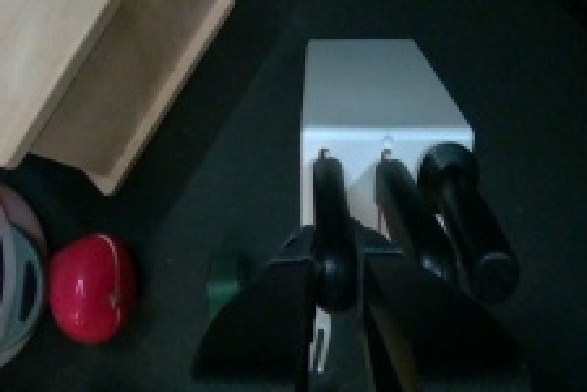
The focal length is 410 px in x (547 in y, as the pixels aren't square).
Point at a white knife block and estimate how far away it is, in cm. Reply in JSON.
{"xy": [382, 92], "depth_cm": 22.0}
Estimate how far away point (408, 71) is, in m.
0.25
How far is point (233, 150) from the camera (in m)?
0.33
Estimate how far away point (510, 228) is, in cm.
30.7
